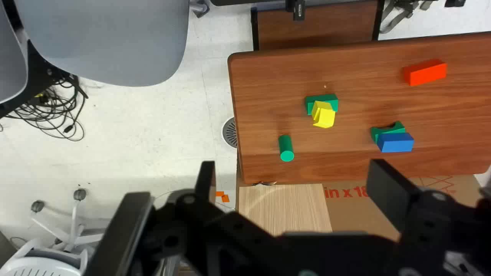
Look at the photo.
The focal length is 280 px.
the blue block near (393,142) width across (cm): 4.2
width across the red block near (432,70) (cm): 3.9
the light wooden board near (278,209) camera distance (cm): 71.6
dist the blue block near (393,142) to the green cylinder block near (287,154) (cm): 22.2
